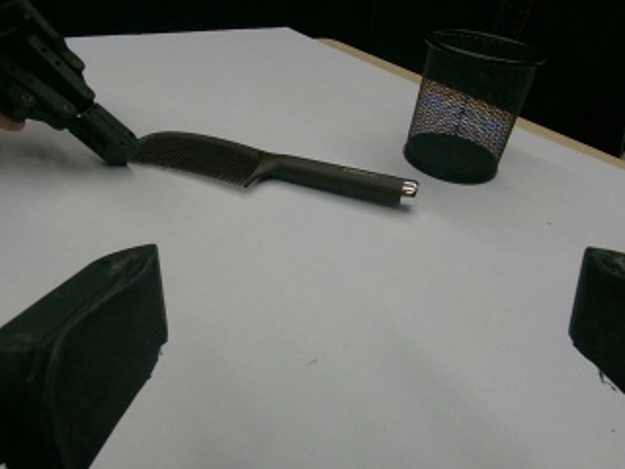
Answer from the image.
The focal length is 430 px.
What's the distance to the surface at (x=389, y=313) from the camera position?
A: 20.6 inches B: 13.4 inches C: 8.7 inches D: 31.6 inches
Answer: C
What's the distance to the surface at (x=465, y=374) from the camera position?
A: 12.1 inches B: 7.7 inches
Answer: B
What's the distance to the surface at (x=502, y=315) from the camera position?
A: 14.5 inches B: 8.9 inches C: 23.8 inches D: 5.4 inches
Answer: B
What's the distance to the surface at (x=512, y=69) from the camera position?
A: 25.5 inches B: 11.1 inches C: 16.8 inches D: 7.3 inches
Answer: B
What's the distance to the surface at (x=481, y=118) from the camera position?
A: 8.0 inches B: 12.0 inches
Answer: B
